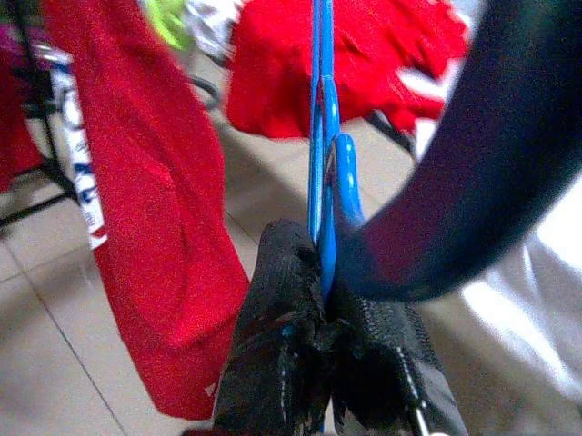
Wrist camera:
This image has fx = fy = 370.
I want to know how far point column 258, row 122 is from the camera.
1. 1.09 m 2. 0.55 m

2.

What's the depth of point column 338, row 283 in this frame?
1. 0.31 m 2. 0.14 m 3. 0.07 m

3.

From where this photo was taken, how far away is point column 32, row 173?
1. 1.96 m 2. 0.96 m 3. 0.47 m 4. 0.23 m

2.

How far from point column 32, row 173 is point column 386, row 268?
1. 1.14 m 2. 1.86 m

1.

